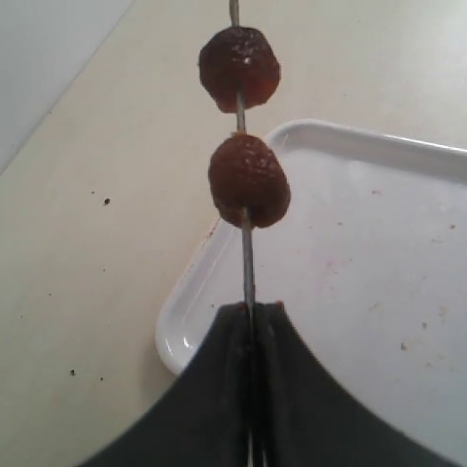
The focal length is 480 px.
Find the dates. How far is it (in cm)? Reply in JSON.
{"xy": [240, 68], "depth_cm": 13.2}
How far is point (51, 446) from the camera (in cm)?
26.3
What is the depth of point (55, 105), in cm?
44.4
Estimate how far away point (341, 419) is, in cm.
6.9
